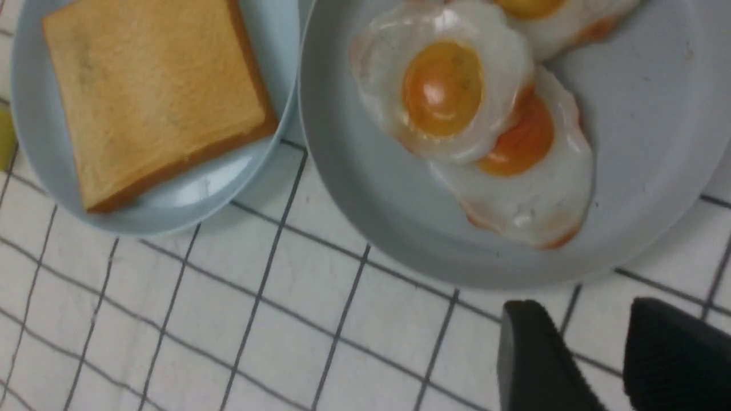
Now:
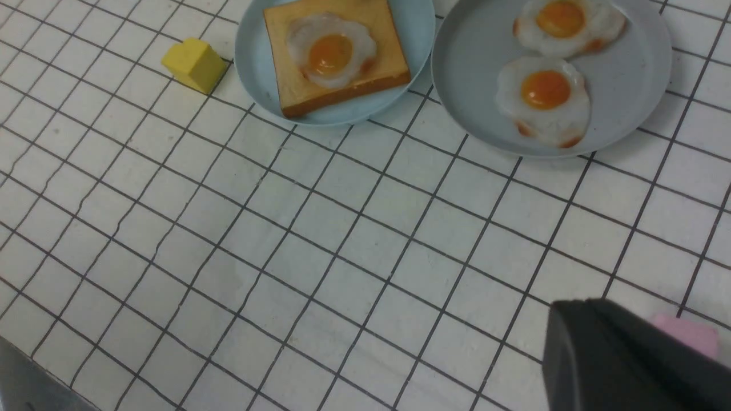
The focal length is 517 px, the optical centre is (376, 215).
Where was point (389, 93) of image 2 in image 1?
[249, 155]
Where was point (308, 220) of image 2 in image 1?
[165, 381]
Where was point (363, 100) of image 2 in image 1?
[213, 170]
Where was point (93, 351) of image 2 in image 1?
out of view
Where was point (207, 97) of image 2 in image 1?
[7, 175]
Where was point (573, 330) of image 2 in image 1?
on the gripper
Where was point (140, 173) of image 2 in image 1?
out of view
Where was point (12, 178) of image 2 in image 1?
out of view
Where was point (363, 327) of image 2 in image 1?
out of view
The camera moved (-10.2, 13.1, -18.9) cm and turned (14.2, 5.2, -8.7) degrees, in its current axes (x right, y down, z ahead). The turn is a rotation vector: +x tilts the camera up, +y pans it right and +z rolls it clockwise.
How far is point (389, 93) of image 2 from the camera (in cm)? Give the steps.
Match in image 1: (249, 155)
Lens distortion: small
Without the rotation = (249, 155) rotated by (-14.2, -5.2, 8.7) degrees = (199, 261)
Shift in x = 199 - 389 = -190 px
Pixels from centre = 199 - 376 = -177 px
Depth = (focal length * move right - pixels from centre * move ahead) / shift = (517 * (-10.2) - (-177) * (-18.9)) / (-190) = (-5273.4 - 3345.3) / (-190) = -8618.7 / (-190) = 45.4 cm
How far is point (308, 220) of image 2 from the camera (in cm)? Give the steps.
Match in image 1: (165, 381)
Lens distortion: small
Without the rotation = (165, 381) rotated by (-14.2, -5.2, 8.7) degrees = (41, 504)
Shift in y = 504 - 220 = 284 px
Pixels from centre = 504 - 215 = 289 px
Depth = (focal length * move down - pixels from centre * move ahead) / shift = (517 * 13.1 - 289 * (-18.9)) / 284 = (6772.7 - (-5462.1)) / 284 = 12234.8 / 284 = 43.1 cm
